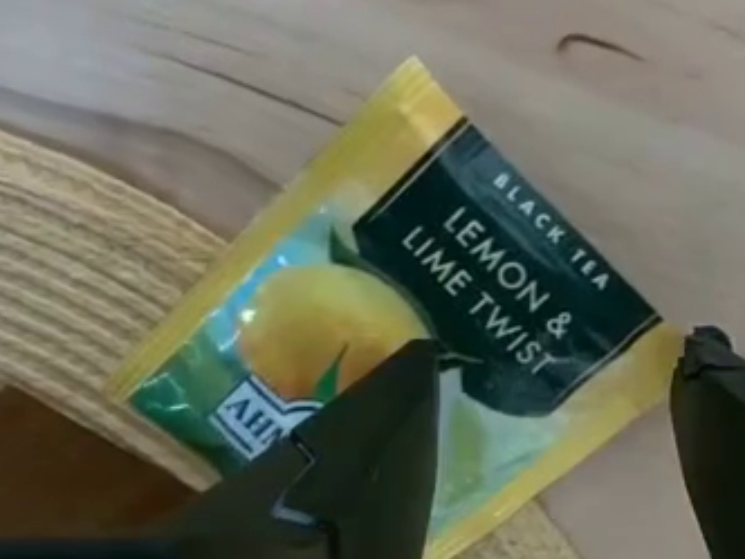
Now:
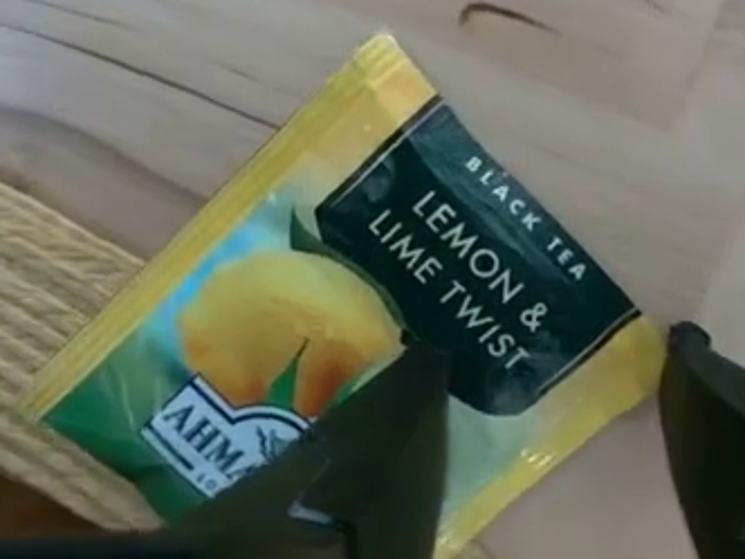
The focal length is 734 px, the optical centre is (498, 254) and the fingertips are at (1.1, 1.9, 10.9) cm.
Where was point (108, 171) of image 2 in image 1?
[237, 183]
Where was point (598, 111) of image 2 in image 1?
[680, 131]
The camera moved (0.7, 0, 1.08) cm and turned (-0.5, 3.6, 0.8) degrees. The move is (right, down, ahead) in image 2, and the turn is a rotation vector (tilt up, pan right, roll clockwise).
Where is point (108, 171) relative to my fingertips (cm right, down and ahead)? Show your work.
Match in image 1: (237, 183)
Lens distortion: small
Corrected for the turn = (237, 183) rotated by (0.5, -3.6, -0.8) degrees = (182, 179)
Disparity in x = 182 − 108 = 74 px
Pixels from centre = 182 − 498 = -316 px
Depth = (focal length × move right − pixels from centre × move ahead) / disparity = (734 × 0.7 − (-316) × 1.08) / 74 = (513.8 − (-341.28)) / 74 = 855.08 / 74 = 11.6 cm
Right of the camera = (x − centre x) × depth / focal length = (108 − 498) × 11.6 / 734 = -6.2 cm
Down from the camera = (y − centre y) × depth / focal length = (171 − 254) × 11.6 / 734 = -1.3 cm
From the fingertips = (right, down, depth) − fingertips = (-6.2, -1.3, 11.6) − (1.1, 1.9, 10.9) = (-7.3, -3.2, 0.7) cm
Between the fingers? no
